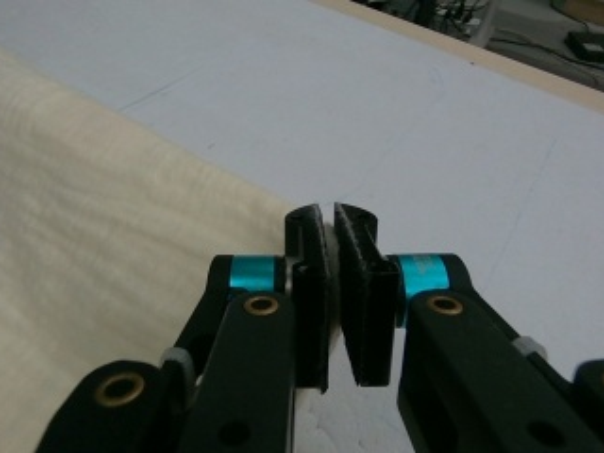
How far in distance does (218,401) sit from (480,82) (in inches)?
11.32

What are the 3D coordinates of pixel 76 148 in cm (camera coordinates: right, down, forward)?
(-8.4, -2.9, 14.8)

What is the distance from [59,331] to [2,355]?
1.13 inches

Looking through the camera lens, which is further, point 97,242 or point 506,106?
point 506,106

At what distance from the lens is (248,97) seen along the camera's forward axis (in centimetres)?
24.3

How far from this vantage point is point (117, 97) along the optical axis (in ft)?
0.76

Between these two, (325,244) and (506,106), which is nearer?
(325,244)

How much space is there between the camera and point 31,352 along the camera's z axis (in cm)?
13.2

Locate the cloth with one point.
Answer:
(27,218)

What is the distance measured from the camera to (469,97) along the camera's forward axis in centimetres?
26.4

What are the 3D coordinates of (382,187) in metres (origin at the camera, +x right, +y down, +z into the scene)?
(0.039, -0.019, 0.203)

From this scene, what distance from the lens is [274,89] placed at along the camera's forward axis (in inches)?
9.86

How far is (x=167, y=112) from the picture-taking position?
22.7cm

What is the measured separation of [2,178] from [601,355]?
0.794ft

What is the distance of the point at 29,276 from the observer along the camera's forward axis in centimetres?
13.6

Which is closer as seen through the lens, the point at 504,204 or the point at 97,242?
the point at 97,242

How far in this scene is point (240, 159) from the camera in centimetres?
20.7

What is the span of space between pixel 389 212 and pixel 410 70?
0.14 metres
